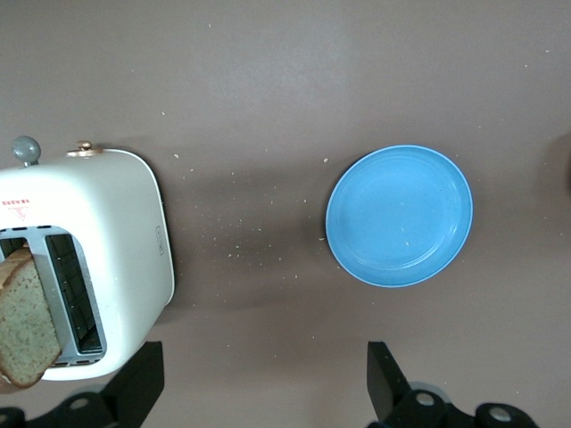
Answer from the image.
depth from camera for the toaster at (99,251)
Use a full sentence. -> The camera is separated from the toaster at (99,251) by 32.2 cm.
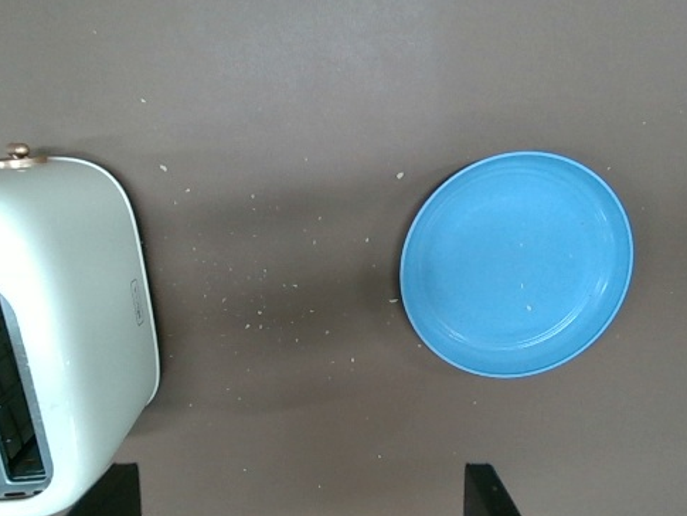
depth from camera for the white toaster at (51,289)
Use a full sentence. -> The camera is separated from the white toaster at (51,289) by 32.6 cm.
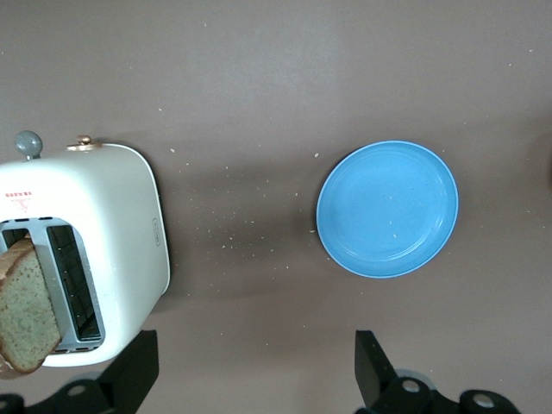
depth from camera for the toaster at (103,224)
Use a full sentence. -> The camera is separated from the toaster at (103,224) by 32.8 cm.
